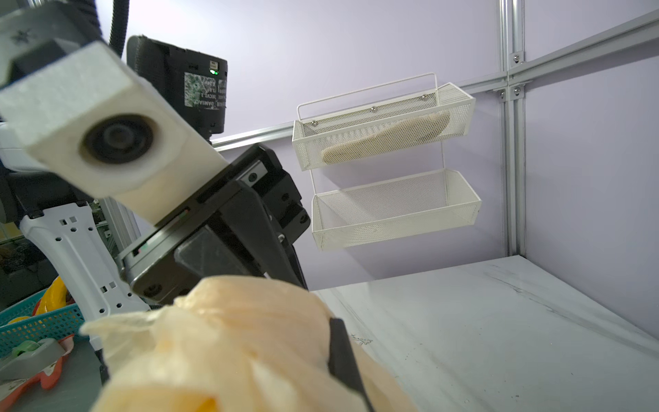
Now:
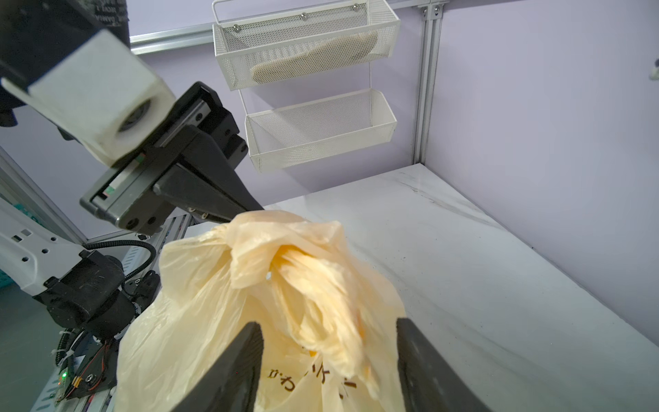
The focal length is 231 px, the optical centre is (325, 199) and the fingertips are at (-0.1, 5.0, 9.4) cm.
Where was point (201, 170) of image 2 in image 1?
[237, 233]
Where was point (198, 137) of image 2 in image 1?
[241, 193]
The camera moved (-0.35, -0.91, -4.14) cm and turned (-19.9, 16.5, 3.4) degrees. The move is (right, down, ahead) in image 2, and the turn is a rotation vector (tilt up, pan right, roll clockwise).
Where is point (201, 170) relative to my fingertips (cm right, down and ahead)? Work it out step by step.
Same point in image 1: (237, 233)
Lens distortion: small
Corrected for the turn = (237, 233) rotated by (19.9, -16.5, -3.4) degrees = (148, 159)
Disparity in x = 148 - 201 = -53 px
Pixels from centre = 148 - 325 = -177 px
Depth = (focal length * move right - pixels from centre * move ahead) / disparity = (231 * (-0.35) - (-177) * (-4.14)) / (-53) = (-80.85 - 732.78) / (-53) = -813.63 / (-53) = 15.4 cm
Right of the camera = (x - centre x) * depth / focal length = (201 - 325) * 15.4 / 231 = -8.3 cm
Down from the camera = (y - centre y) * depth / focal length = (170 - 199) * 15.4 / 231 = -1.9 cm
Offset = (right, down, depth) - fingertips = (-8.3, -1.9, 15.4) - (-0.1, 5.0, 9.4) = (-8.2, -6.9, 6.0) cm
If I closed now, would that point be between the fingertips? no
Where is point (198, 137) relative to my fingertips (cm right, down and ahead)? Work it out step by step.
Same point in image 1: (241, 193)
Lens distortion: small
Corrected for the turn = (241, 193) rotated by (19.9, -16.5, -3.4) degrees = (140, 108)
Disparity in x = 140 - 198 = -58 px
Pixels from centre = 140 - 325 = -185 px
Depth = (focal length * move right - pixels from centre * move ahead) / disparity = (231 * (-0.35) - (-185) * (-4.14)) / (-58) = (-80.85 - 765.9) / (-58) = -846.75 / (-58) = 14.6 cm
Right of the camera ≈ -8.0 cm
Down from the camera ≈ -3.6 cm
Offset = (right, down, depth) - fingertips = (-8.0, -3.6, 14.6) - (-0.1, 5.0, 9.4) = (-7.9, -8.6, 5.2) cm
If I closed now, would that point be between the fingertips? no
